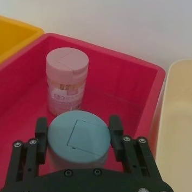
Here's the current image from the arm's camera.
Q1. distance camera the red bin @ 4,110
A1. 27.6 centimeters

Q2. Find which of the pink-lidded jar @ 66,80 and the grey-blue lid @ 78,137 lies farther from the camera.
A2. the pink-lidded jar

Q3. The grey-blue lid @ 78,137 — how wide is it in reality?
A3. 4.8 centimeters

